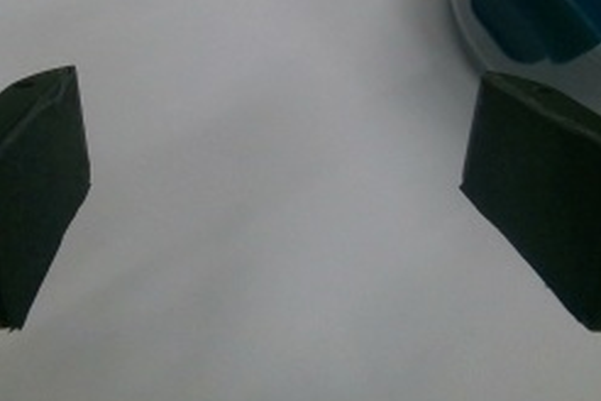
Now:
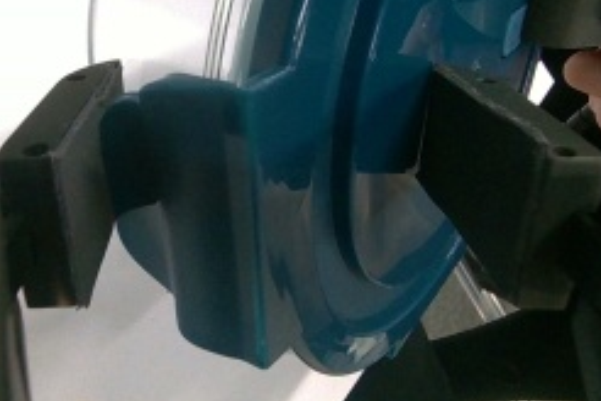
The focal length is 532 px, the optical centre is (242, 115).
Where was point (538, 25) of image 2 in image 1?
moved
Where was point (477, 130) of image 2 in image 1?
on the gripper
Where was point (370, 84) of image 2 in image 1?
moved
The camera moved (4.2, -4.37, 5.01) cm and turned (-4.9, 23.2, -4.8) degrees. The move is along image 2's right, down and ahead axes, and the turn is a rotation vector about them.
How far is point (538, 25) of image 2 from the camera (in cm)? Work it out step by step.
In image 1: it moved, so can't triangulate
Estimated depth ≈ 14.7 cm
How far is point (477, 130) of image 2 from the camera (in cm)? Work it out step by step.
In image 1: it moves with the camera, so can't triangulate
Estimated depth ≈ 9.1 cm
